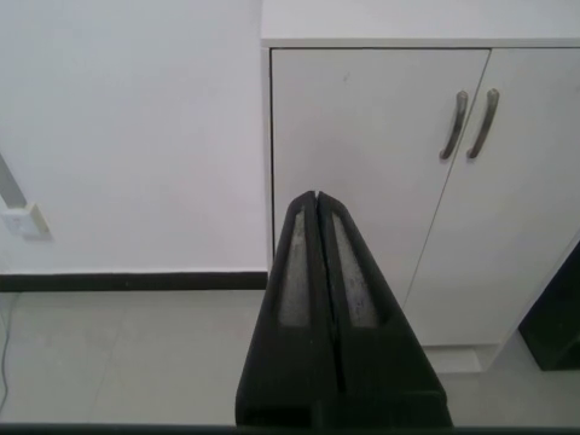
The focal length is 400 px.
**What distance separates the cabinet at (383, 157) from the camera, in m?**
Somewhere near 0.458 m.

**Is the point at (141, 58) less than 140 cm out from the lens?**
Yep

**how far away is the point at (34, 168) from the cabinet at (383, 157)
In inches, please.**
About 25.4 in, straight-line.

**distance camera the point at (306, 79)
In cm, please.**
About 38.7 cm.

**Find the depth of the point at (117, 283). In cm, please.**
I'd estimate 93.7 cm.

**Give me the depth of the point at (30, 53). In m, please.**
The point at (30, 53) sits about 0.599 m away.

